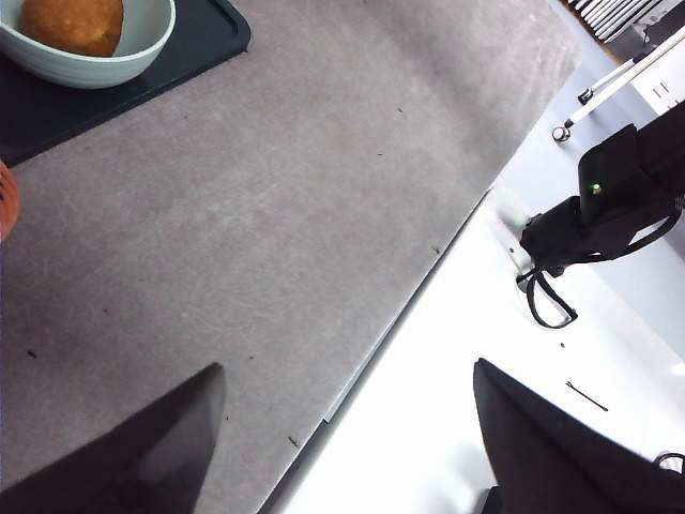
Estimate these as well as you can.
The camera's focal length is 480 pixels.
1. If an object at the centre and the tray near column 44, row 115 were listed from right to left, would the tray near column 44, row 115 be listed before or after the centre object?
after
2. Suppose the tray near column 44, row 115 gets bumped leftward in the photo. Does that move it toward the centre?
no
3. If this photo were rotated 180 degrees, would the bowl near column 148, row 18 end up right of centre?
yes
